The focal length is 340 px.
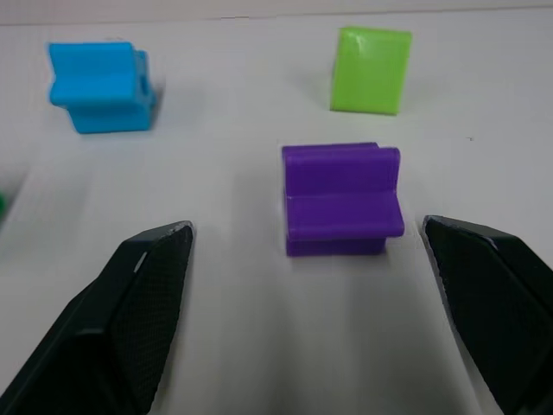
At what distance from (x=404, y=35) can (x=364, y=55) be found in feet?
0.05

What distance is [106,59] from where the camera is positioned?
4.59 inches

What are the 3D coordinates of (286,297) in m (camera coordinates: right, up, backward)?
(0.003, -0.025, -0.090)

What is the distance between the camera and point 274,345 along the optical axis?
83mm

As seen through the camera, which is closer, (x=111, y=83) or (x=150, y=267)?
(x=150, y=267)

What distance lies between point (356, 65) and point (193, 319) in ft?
0.34

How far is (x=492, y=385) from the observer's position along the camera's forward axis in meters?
0.07

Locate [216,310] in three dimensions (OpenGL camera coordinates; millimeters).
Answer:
(-16, -28, -88)

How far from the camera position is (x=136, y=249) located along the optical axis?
7.3 centimetres

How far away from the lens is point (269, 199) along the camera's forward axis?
0.11 metres

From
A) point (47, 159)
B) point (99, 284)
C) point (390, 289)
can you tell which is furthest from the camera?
point (47, 159)

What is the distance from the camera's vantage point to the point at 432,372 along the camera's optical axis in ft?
0.26

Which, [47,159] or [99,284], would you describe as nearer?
[99,284]

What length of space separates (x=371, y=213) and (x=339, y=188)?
0.01 meters

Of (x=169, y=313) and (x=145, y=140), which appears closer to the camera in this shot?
(x=169, y=313)

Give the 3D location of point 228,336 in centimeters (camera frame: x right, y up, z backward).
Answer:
(-1.2, -3.3, -8.5)

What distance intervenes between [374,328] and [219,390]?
0.04 m

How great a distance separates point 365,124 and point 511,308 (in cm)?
8.8

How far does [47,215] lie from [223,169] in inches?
2.26

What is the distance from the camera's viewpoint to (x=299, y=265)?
0.316 ft

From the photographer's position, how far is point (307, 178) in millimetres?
88

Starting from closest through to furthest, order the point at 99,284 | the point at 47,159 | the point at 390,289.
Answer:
the point at 99,284 < the point at 390,289 < the point at 47,159

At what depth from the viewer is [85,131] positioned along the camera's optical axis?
5.09 inches
